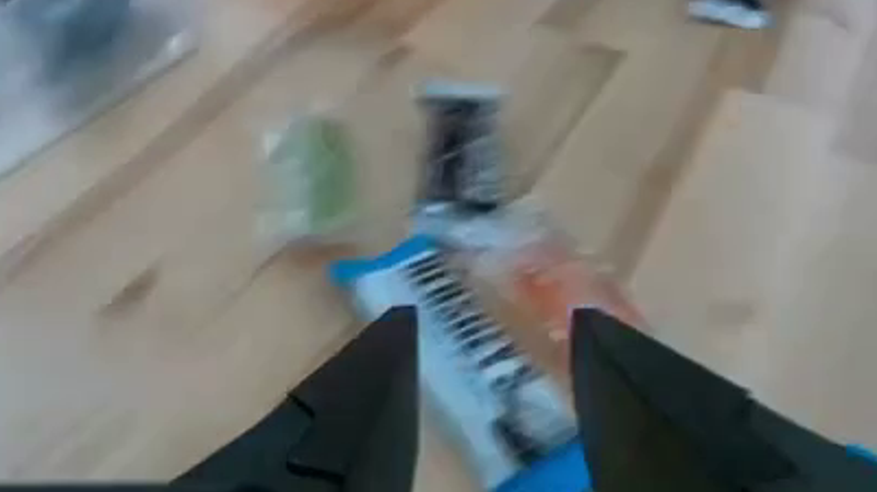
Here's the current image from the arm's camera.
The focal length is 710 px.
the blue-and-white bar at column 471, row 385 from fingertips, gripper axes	left 0.001 meters, down 0.048 meters, forward 0.059 meters
